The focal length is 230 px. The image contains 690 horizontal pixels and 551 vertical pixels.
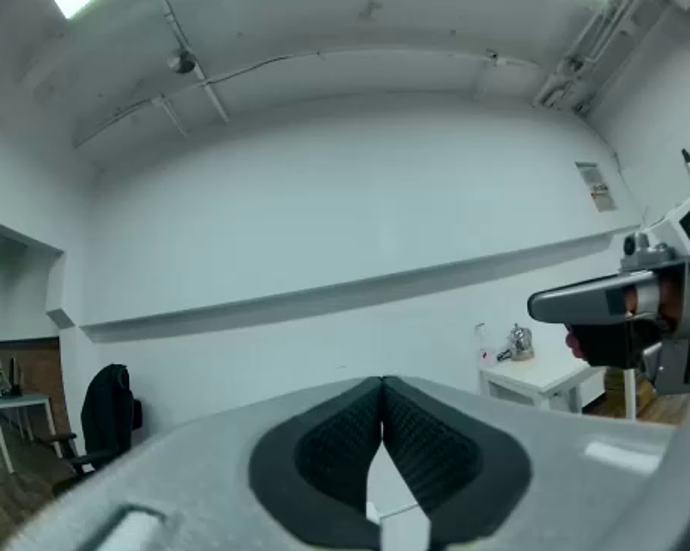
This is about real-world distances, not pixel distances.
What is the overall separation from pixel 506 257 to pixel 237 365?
6.805ft

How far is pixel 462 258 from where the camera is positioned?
1.32 meters

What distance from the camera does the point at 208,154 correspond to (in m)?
1.70

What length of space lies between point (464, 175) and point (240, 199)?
1.63 meters

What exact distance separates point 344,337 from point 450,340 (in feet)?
2.29

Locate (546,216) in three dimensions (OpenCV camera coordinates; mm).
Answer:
(1531, -461, 1320)

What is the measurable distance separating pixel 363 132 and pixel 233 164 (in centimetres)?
104.6

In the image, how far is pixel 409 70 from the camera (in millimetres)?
1485

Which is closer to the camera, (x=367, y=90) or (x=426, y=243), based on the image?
(x=426, y=243)

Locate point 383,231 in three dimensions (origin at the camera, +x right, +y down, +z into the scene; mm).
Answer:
(240, -279, 1406)

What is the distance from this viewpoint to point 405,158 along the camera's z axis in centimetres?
151.6

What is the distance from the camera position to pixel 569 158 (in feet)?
4.64

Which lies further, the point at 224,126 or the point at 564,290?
the point at 224,126

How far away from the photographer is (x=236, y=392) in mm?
1437

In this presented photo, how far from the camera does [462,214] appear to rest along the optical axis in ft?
4.54

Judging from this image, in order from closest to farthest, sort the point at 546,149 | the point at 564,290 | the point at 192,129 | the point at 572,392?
1. the point at 564,290
2. the point at 572,392
3. the point at 546,149
4. the point at 192,129

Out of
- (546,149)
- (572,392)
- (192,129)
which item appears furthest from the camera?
(192,129)

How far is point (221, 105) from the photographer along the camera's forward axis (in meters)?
1.61

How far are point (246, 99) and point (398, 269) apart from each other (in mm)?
1934

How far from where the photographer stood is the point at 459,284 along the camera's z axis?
1.44 m

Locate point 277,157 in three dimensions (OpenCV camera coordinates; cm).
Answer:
(-52.9, -88.6, 161.1)

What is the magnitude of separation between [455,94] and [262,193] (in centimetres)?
195.9

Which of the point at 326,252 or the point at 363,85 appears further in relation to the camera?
the point at 363,85
